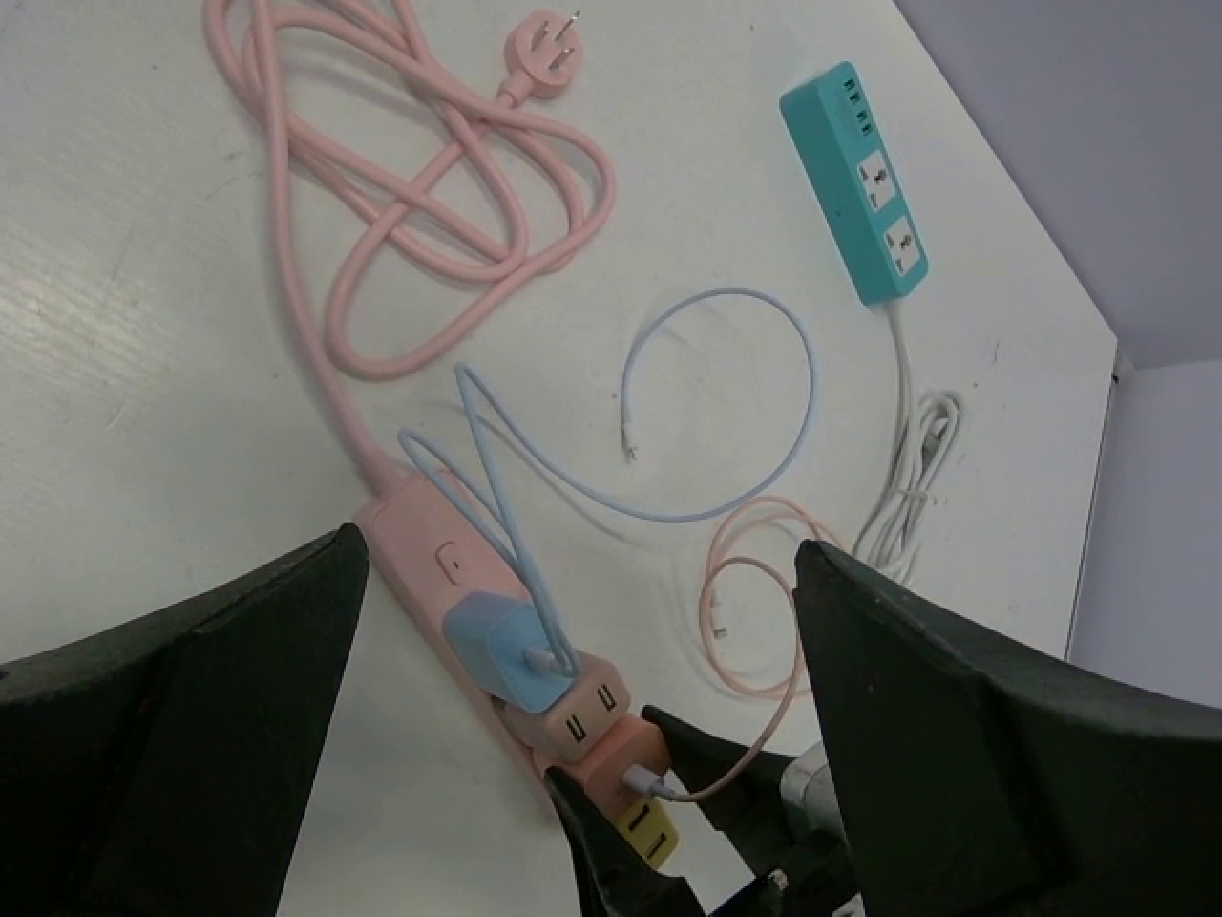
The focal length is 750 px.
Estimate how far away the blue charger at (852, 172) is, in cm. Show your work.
Physical span ≈ 15.4 cm
Edges: (814, 81), (903, 294)
Apparent span = √((903 − 814)² + (294 − 81)²) = 231 px
Depth = focal length × physical span / apparent span = 750 × 15.4 / 231 = 50.0 cm
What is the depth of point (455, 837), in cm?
34.4
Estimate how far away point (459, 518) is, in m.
0.321
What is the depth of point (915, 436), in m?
0.560
